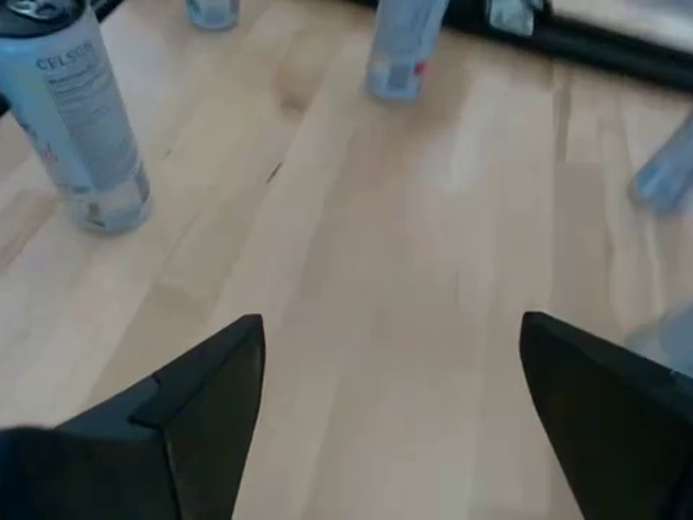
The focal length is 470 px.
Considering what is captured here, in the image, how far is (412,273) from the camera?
35.6 cm

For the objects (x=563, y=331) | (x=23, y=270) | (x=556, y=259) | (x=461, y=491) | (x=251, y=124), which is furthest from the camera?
(x=251, y=124)

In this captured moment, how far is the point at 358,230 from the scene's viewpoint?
371 millimetres

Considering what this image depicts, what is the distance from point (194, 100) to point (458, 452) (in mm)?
364

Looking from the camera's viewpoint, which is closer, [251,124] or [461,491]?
[461,491]

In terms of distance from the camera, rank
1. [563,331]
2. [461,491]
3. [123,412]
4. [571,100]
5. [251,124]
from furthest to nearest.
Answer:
1. [571,100]
2. [251,124]
3. [461,491]
4. [563,331]
5. [123,412]

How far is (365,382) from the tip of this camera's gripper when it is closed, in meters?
0.207

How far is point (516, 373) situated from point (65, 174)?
0.319 metres

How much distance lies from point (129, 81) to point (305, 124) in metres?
0.169

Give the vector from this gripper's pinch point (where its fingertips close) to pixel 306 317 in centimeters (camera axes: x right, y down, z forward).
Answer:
(-3.7, 2.1, 21.6)

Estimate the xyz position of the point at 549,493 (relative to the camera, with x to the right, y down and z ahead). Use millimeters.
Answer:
(124, 142, 284)

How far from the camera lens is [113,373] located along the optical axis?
28.8 cm

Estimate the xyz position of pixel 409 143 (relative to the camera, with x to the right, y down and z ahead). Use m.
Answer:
(0.058, -0.107, 0.432)

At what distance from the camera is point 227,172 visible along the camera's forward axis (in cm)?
38.6

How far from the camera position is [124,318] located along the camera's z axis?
0.308 m

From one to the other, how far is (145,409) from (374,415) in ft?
0.815

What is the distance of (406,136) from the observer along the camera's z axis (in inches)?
17.19

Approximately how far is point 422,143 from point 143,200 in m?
0.247

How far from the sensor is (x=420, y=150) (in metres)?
0.429

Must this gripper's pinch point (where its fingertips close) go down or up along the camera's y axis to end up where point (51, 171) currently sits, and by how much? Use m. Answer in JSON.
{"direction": "up", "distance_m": 0.073}

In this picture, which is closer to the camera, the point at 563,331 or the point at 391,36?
the point at 563,331

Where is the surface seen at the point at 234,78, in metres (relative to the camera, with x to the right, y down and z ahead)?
(-0.108, -0.175, 0.449)

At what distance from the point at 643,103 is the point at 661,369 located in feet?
1.821

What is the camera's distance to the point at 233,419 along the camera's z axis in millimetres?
84

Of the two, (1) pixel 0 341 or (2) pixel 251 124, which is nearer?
(1) pixel 0 341

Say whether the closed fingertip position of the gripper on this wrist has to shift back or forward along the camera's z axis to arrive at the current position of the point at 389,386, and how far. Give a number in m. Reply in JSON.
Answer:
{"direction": "forward", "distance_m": 0.197}

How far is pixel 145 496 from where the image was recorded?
0.056 meters
